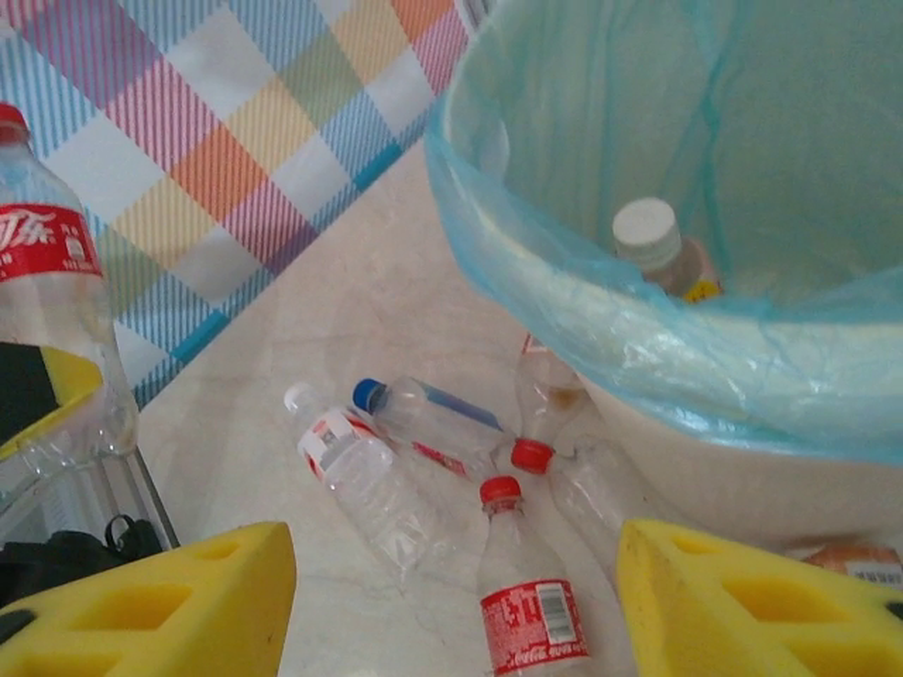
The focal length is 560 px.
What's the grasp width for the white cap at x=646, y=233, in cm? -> approximately 2.8 centimetres
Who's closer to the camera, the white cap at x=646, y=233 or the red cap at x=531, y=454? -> the white cap
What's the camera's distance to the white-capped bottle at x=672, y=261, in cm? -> approximately 27.0 centimetres
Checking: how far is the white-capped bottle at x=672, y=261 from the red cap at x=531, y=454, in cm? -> approximately 19.4 centimetres
